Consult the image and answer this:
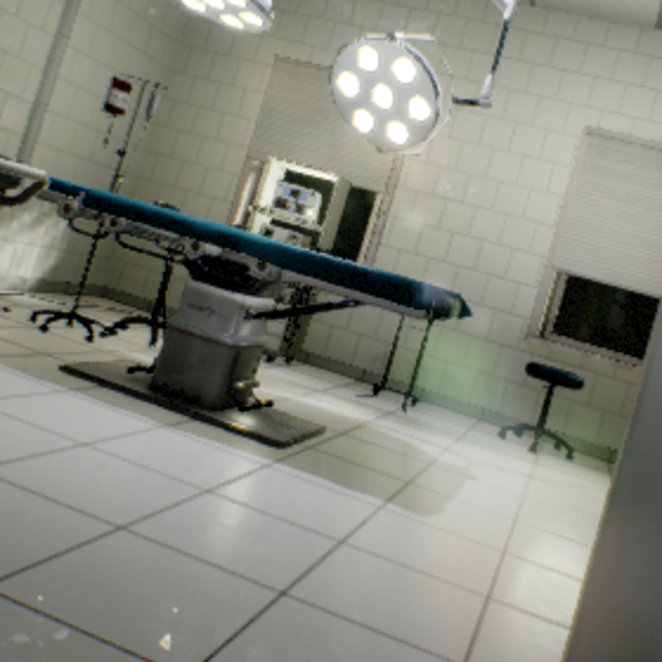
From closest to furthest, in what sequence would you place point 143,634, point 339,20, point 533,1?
point 143,634 < point 533,1 < point 339,20

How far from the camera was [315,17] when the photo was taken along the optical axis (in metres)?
6.34

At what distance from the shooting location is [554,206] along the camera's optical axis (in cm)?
569

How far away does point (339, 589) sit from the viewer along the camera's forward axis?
7.26ft

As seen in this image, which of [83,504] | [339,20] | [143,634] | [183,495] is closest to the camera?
[143,634]

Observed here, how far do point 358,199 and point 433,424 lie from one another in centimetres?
215

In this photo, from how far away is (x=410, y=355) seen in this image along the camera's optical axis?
19.9 feet

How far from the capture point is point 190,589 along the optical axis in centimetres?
200

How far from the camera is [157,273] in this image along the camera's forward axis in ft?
22.3

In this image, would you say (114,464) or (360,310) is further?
(360,310)

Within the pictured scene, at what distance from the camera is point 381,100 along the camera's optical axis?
3812mm

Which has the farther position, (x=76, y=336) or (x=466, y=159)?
(x=466, y=159)

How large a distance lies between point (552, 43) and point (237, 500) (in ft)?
15.2

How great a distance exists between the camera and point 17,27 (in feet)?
16.9

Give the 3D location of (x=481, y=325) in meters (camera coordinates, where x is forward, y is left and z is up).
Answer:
(5.88, -1.21, 0.07)

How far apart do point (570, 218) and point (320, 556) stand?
4027 mm

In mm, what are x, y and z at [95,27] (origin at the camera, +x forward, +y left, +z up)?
(5773, 1749, 2327)

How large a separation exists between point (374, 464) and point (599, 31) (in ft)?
13.2

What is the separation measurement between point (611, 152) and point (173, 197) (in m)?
3.73

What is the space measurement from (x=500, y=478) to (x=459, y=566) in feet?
5.02

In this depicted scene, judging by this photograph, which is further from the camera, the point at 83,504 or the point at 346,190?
the point at 346,190

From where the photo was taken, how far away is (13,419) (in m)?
2.96

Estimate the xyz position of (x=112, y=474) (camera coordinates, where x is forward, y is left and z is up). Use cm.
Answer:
(266, 70, -45)
